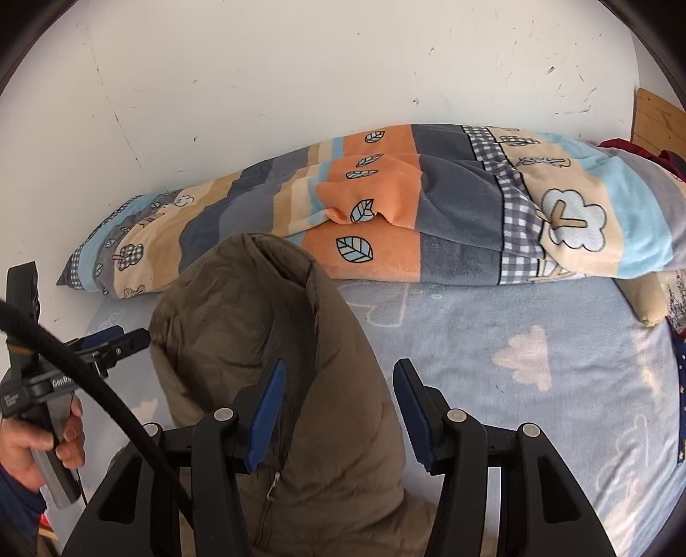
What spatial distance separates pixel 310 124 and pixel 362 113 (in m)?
0.156

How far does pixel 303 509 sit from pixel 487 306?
343 millimetres

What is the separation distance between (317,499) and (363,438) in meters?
0.085

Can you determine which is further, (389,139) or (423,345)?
(389,139)

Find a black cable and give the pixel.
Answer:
(86, 386)

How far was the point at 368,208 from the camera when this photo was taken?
0.344 meters

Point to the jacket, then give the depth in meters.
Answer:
[266,334], 0.278 meters

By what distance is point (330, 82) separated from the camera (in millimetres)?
542

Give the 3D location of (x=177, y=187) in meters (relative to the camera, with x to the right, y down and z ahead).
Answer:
(-0.659, -0.441, 0.869)

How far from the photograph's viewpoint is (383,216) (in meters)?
0.343

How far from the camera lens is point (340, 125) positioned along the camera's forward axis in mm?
639

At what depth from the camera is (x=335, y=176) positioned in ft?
1.324

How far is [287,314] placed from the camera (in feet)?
0.770

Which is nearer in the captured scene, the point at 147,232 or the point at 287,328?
the point at 287,328

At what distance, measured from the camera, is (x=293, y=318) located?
230mm

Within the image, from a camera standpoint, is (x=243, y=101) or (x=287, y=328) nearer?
(x=287, y=328)

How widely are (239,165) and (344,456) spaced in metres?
0.899

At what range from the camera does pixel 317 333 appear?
0.158m

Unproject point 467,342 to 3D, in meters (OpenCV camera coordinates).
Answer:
(0.170, 0.063, 0.313)
